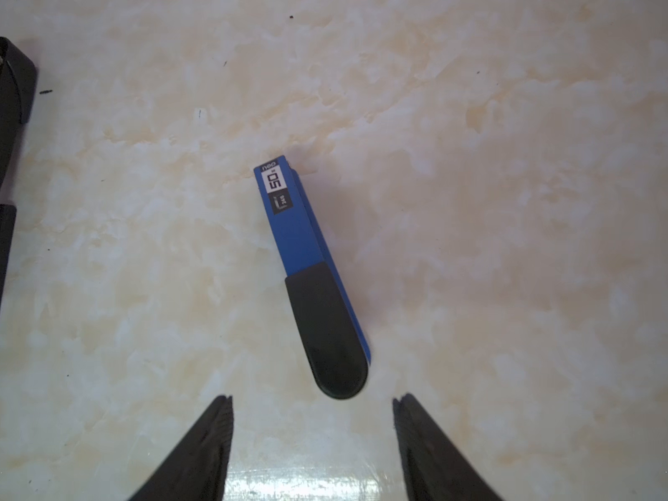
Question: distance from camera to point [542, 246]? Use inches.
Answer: Around 8.1 in.

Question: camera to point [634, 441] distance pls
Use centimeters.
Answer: It's roughly 18.5 cm from the lens.

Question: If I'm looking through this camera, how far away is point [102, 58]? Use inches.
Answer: Its depth is about 9.7 in.

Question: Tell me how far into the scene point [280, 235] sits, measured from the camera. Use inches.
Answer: About 6.5 in from the camera.

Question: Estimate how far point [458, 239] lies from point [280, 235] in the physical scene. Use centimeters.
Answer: Around 12.7 cm.

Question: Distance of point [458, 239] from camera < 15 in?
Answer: Yes.

